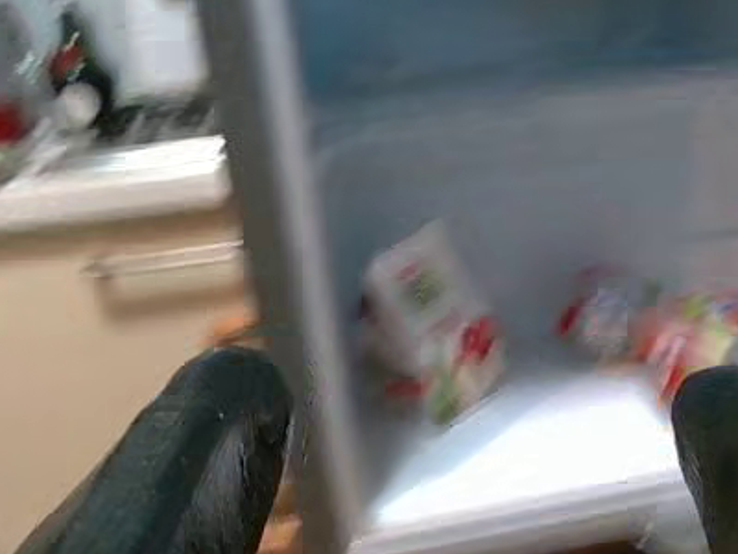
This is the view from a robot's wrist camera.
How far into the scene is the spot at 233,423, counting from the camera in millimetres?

79

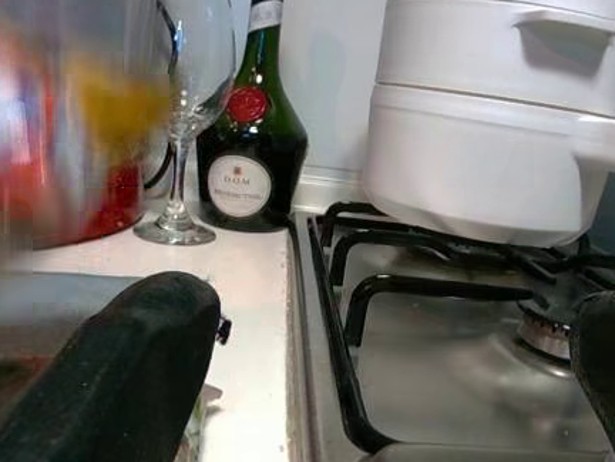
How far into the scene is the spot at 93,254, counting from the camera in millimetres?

407

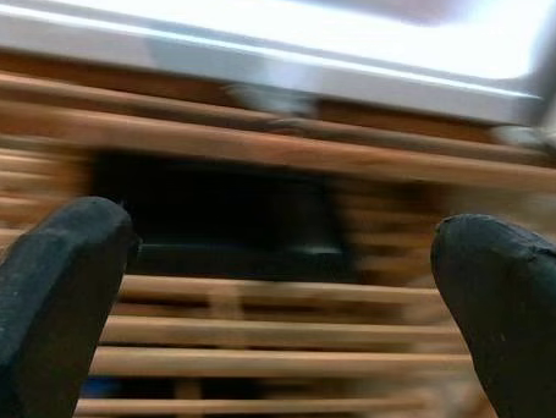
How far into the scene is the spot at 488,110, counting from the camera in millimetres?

350

